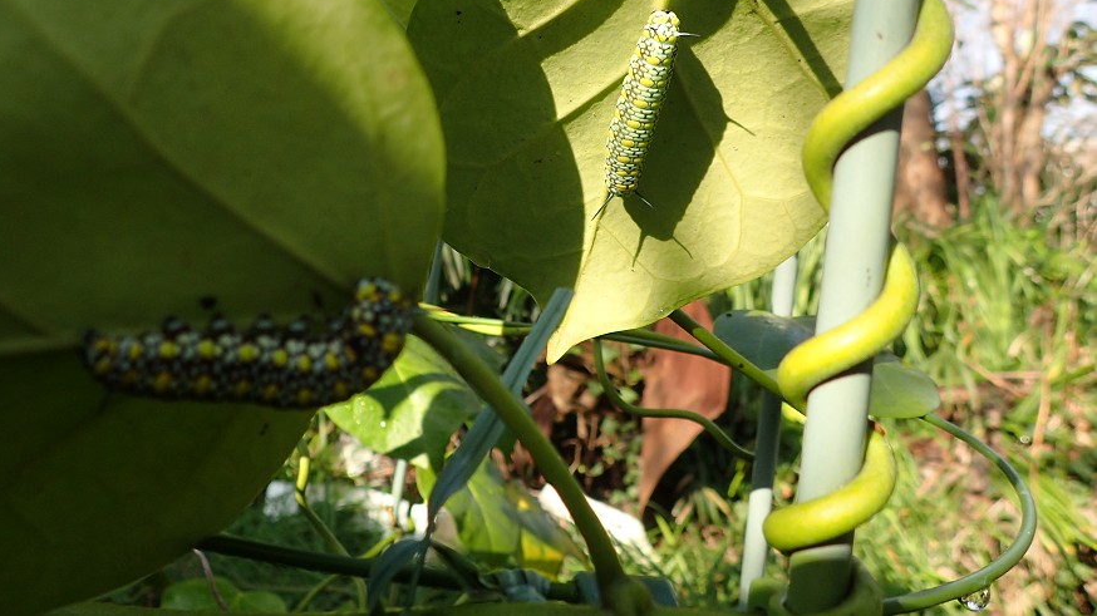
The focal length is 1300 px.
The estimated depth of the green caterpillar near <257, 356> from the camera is 133 mm.
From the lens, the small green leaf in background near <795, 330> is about 225 mm away.
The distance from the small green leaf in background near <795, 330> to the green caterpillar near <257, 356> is 123 mm.
